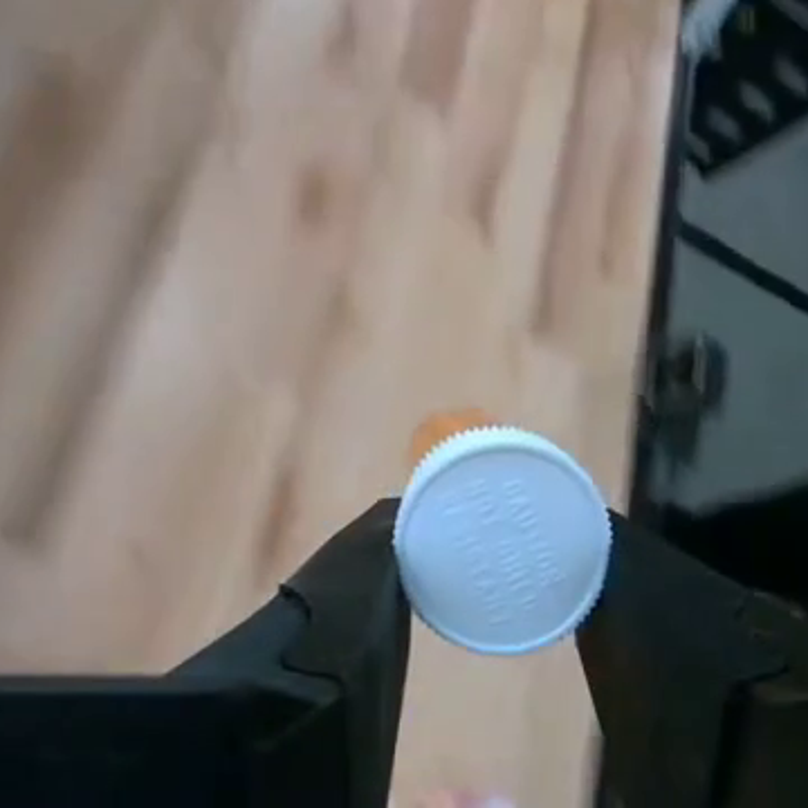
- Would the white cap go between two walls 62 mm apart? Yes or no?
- Yes.
